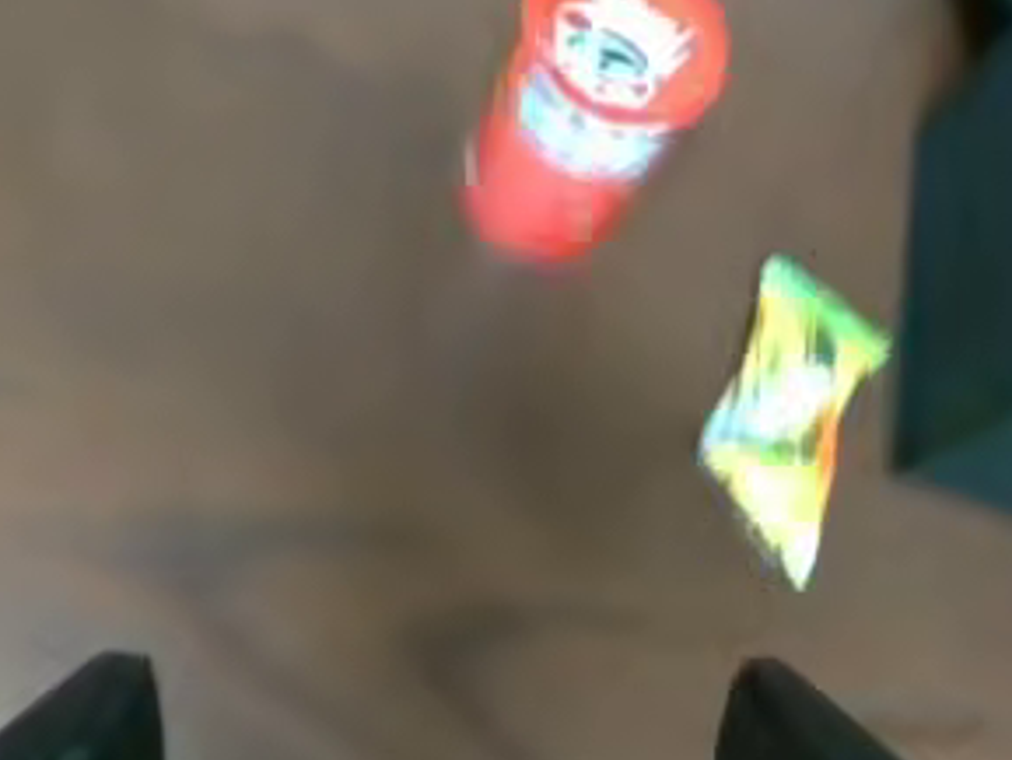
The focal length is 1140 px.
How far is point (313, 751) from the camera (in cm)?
35.6
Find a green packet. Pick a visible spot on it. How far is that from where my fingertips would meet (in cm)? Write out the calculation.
Where the fingertips would meet: at (422, 716), depth ≈ 9.5 cm
Green packet: at (793, 415), depth ≈ 40.7 cm
Ahead = object depth − fingertip depth = 40.7 − 9.5 = 31.2 cm
Right of the fingertips ≈ 13.0 cm
Down from the fingertips ≈ 0.3 cm
Distance = √(ahead² + right² + down²) = √(31.2² + 13.0² + 0.3²) = 33.8 cm
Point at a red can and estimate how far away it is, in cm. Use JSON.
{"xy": [597, 96], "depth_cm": 36.5}
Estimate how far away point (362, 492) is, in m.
0.395
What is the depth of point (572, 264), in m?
0.454
